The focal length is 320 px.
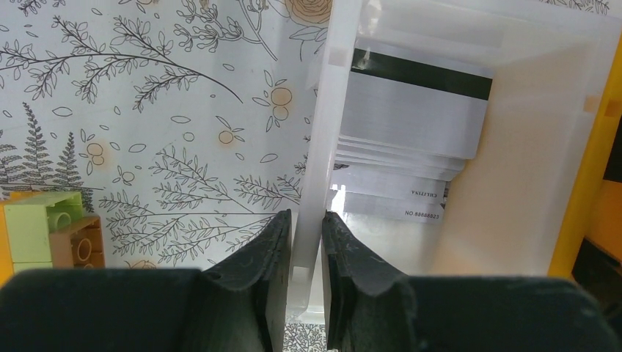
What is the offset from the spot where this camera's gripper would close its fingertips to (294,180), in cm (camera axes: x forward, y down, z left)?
(5.6, -1.8, 1.0)

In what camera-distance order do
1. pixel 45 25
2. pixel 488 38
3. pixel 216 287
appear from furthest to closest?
1. pixel 45 25
2. pixel 488 38
3. pixel 216 287

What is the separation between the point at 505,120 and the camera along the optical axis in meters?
0.17

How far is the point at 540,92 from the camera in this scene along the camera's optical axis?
15.3cm

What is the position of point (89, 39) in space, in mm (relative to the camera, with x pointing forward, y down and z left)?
(177, -80, 127)

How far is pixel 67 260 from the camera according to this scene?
0.554 ft

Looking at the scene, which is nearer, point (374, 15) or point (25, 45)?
point (374, 15)

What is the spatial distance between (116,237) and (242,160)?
9.5cm

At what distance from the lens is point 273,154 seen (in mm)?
201

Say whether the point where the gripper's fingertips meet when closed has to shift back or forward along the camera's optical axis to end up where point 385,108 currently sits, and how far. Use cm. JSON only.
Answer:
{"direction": "forward", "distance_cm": 3.2}

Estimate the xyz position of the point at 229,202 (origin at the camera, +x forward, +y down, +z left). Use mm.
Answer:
(204, 15, 54)

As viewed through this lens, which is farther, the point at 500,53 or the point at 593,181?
the point at 500,53

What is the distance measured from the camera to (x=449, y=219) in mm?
213

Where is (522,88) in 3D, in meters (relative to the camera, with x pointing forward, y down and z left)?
(0.163, -0.048, -0.110)

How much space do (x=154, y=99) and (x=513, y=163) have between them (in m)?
0.21

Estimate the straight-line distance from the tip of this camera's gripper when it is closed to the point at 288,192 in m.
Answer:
0.06

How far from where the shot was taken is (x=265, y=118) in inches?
7.73

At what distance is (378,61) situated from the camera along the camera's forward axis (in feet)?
0.57

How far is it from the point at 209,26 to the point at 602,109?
0.20 m

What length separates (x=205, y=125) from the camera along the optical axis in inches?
7.60

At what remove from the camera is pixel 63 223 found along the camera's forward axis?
17.6 centimetres

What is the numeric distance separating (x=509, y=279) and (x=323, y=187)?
0.316 ft

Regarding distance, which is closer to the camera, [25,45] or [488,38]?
[488,38]

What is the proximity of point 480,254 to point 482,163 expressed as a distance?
0.05 metres

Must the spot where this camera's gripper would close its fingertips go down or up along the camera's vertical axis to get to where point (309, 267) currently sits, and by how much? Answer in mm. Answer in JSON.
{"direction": "down", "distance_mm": 19}

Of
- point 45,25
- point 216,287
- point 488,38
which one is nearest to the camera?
point 216,287

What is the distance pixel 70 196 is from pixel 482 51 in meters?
0.24
